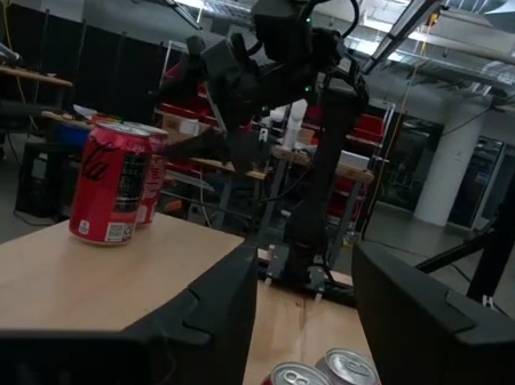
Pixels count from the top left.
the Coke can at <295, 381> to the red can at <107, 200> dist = 25cm.
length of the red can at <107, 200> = 13cm.
